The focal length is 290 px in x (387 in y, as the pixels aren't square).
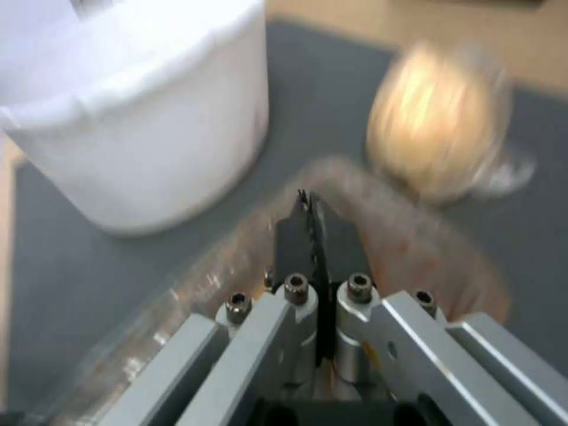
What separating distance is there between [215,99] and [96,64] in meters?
0.190

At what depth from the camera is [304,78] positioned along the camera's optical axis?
1.094 feet

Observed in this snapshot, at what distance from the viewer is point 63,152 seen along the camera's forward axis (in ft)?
0.528

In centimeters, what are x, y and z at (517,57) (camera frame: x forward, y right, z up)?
(27.1, 21.8, 10.9)

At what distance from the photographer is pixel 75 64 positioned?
283mm

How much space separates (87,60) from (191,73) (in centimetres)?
19.6

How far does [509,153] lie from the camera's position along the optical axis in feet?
0.635

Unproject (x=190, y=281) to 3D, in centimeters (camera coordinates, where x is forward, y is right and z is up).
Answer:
(19.2, -6.3, -3.4)

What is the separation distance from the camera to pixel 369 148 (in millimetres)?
200

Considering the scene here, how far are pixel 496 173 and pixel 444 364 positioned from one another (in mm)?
151

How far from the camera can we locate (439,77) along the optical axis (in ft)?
0.549

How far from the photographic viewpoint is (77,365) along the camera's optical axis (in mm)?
175

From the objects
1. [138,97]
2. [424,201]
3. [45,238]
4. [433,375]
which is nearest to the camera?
[433,375]

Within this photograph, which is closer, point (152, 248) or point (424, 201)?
point (424, 201)

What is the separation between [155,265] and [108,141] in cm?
7.5

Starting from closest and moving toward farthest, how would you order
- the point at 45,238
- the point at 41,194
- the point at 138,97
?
the point at 138,97 → the point at 45,238 → the point at 41,194

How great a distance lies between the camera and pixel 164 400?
0.192 feet

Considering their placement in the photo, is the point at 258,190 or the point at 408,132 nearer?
the point at 408,132

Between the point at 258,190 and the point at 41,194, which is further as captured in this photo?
the point at 41,194

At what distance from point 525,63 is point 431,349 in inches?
11.76

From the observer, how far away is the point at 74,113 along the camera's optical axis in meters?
0.147

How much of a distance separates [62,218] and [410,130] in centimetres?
29.6

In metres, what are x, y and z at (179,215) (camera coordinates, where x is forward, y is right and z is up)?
(0.212, -0.077, -0.002)
